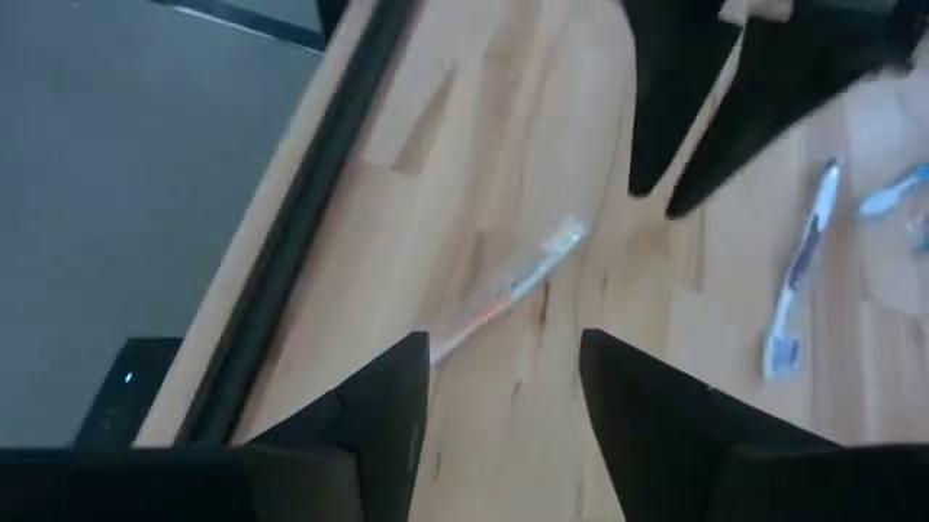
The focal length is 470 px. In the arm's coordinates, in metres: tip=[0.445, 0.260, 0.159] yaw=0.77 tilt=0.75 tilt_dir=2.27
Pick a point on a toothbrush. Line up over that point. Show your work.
Toothbrush: pixel (511, 295)
Where the gripper would land: (468, 414)
Error right in the picture ≈ 0.027 m
Error up in the picture ≈ 0.071 m
Picture right, in the arm's axes = (cos(yaw), sin(yaw)) = (cos(0.77), sin(0.77)) = (0.718, 0.696)
Picture up, in the arm's axes = (-sin(yaw), cos(yaw)) = (-0.696, 0.718)
Move = error right × picture right + error up × picture up = 0.027 × (0.718, 0.696) + 0.071 × (-0.696, 0.718) = (-0.030, 0.070) m
Target = tip + move = (0.445, 0.260) + (-0.030, 0.070) = (0.415, 0.330) m
Length of the move = √((-0.030)² + 0.070²) = 0.076 m
Lined up already (within 0.02 m)? 0.076 ≥ 0.02, so no
